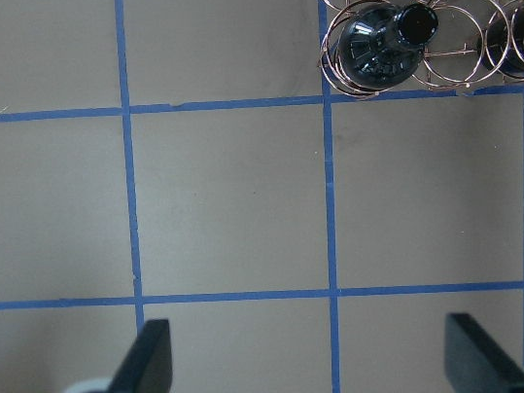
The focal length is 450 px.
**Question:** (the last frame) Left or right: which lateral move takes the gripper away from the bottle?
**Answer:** left

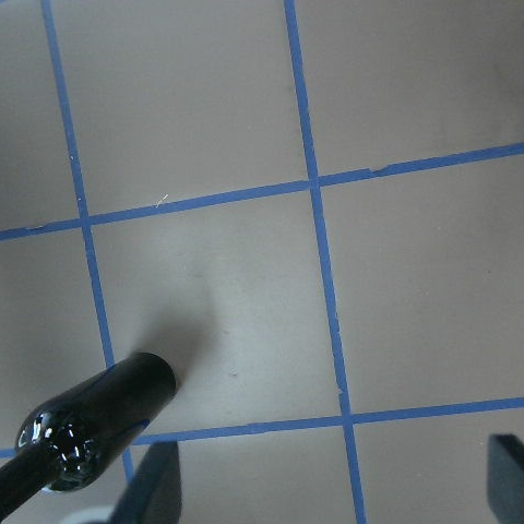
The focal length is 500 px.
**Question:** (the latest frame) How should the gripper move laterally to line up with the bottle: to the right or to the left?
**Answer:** left

